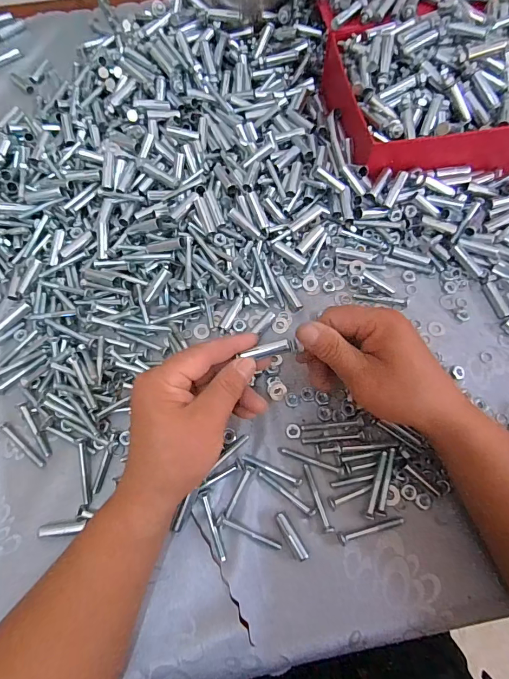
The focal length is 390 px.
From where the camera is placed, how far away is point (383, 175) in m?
0.413

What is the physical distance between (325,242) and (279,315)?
97 millimetres

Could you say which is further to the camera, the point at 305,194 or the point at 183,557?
the point at 305,194

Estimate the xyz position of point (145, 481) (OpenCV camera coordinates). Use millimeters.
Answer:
(-71, 93, 256)

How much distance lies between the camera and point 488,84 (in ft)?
1.330

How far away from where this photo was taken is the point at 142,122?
462 millimetres

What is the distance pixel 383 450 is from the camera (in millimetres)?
337

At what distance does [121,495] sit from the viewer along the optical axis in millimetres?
263

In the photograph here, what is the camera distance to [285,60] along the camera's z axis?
1.629 feet

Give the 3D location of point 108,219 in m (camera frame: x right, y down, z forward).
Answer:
(-0.156, -0.129, 0.417)

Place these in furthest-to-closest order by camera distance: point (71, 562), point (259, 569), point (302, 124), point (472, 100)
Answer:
point (302, 124)
point (472, 100)
point (259, 569)
point (71, 562)

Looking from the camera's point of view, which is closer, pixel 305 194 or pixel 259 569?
pixel 259 569

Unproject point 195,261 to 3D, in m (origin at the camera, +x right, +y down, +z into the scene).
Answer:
(-0.060, -0.079, 0.394)

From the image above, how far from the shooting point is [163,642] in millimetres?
296

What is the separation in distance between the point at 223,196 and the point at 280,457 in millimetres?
273

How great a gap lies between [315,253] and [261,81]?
0.267 meters

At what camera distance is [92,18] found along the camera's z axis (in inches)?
22.48

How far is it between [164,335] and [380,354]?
214 mm

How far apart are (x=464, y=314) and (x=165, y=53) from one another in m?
0.461

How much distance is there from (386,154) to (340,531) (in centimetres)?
36.7

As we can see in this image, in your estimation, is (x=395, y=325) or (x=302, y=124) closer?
(x=395, y=325)

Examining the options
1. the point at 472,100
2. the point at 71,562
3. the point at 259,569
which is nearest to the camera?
the point at 71,562

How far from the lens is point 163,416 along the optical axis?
25.6 centimetres
